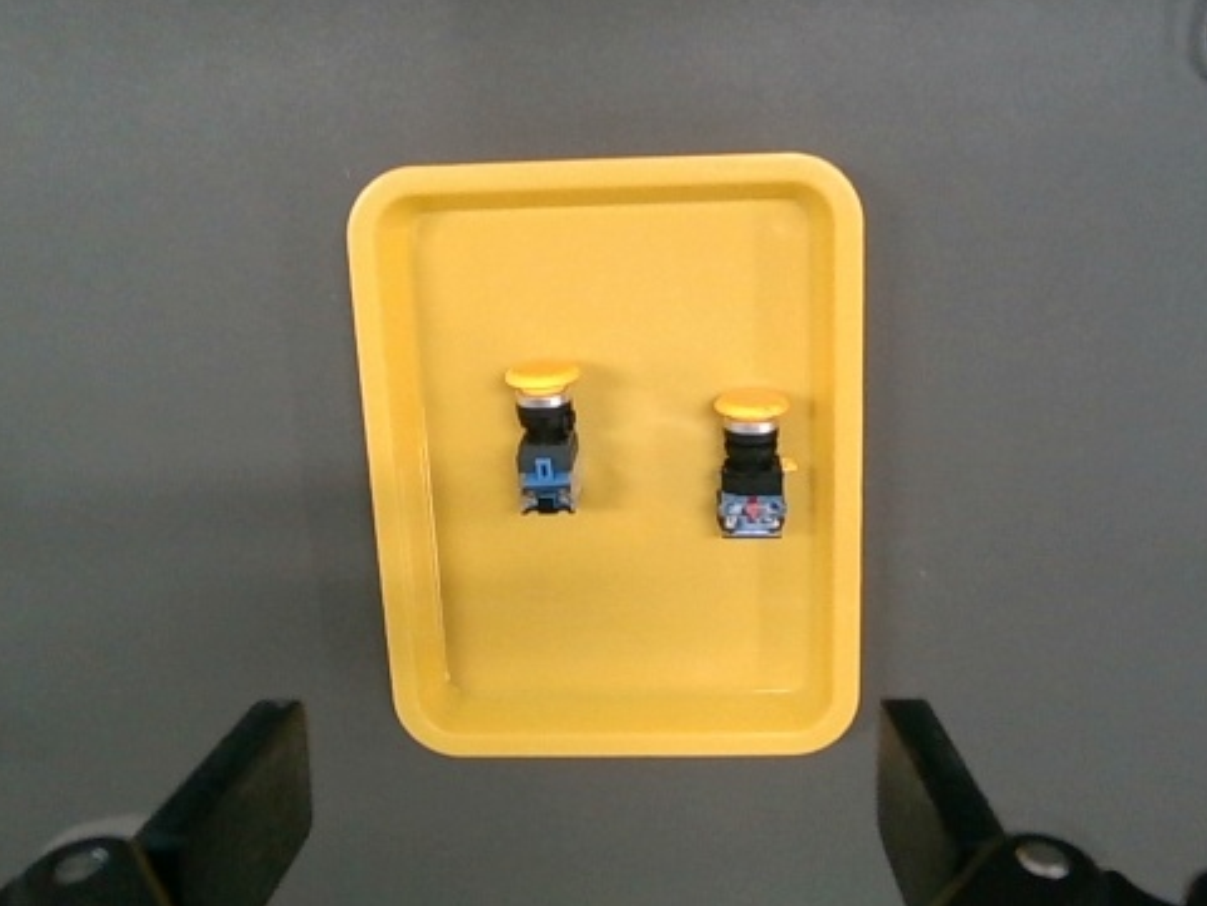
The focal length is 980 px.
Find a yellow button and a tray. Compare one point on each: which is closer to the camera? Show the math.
Yellow button: pixel (544, 376), depth ≈ 50.4 cm
Tray: pixel (612, 627), depth ≈ 57.2 cm
Depths: 50.4 < 57.2
Closer to the camera: yellow button
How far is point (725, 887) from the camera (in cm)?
60.6
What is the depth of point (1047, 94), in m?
0.499
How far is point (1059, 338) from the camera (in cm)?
52.5
